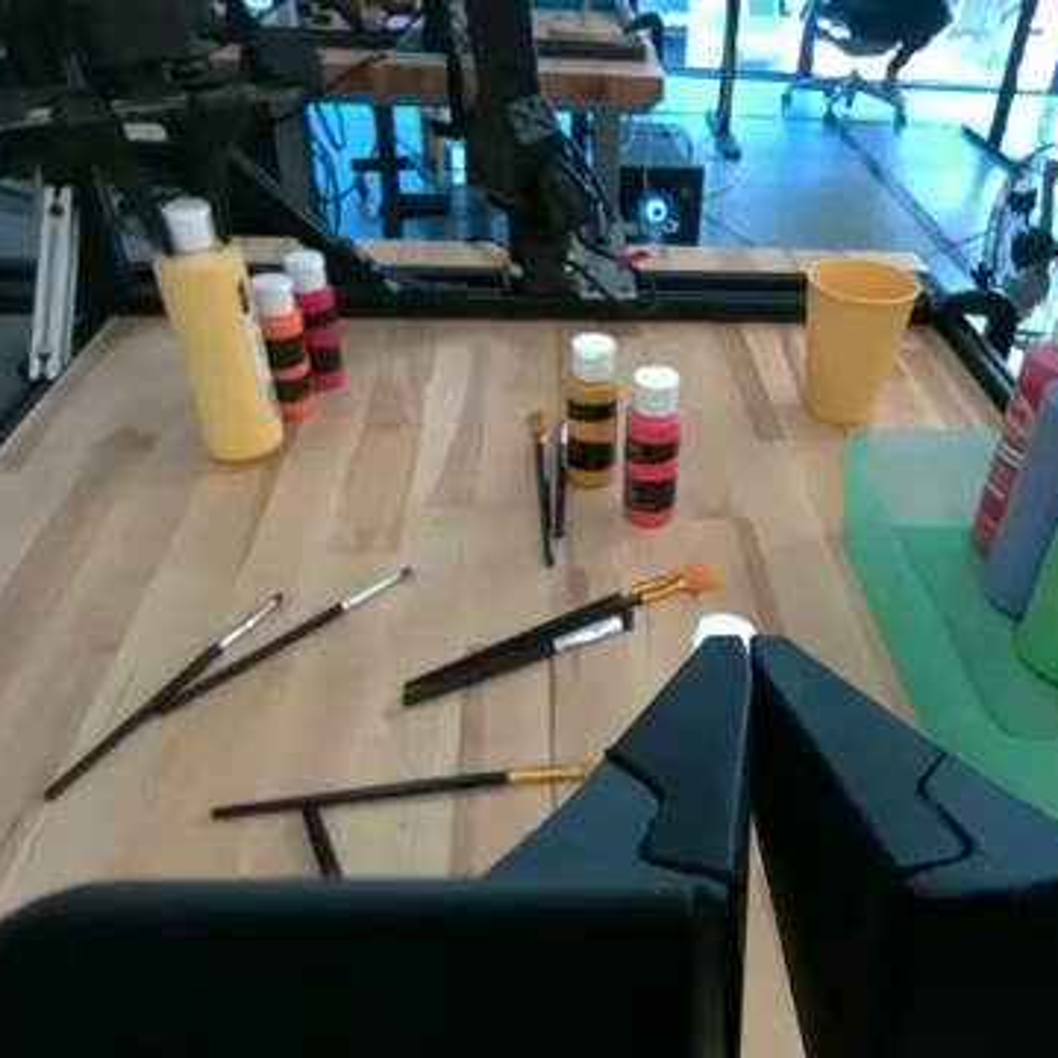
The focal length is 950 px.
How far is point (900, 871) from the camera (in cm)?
6.0
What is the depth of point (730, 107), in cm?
429.8
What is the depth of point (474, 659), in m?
0.486
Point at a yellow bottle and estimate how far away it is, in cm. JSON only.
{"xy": [198, 268], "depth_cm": 54.7}
